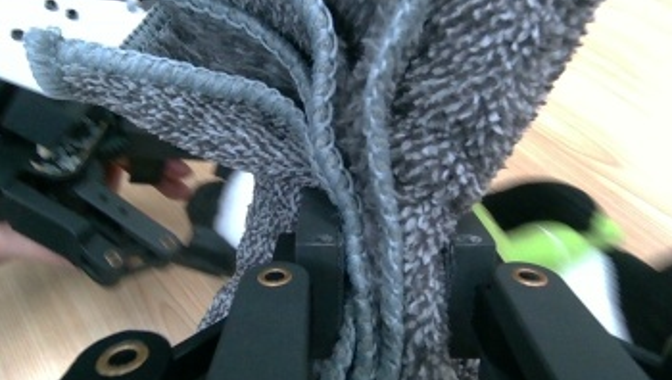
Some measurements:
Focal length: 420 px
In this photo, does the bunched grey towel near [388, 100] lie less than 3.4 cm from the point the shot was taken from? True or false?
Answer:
false
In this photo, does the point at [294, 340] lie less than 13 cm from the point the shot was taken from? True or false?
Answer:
true
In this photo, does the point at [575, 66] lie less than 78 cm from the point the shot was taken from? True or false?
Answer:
true
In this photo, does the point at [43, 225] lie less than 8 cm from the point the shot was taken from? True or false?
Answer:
false
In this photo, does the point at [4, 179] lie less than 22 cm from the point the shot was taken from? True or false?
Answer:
true
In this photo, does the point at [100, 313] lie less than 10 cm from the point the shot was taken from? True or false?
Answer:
false
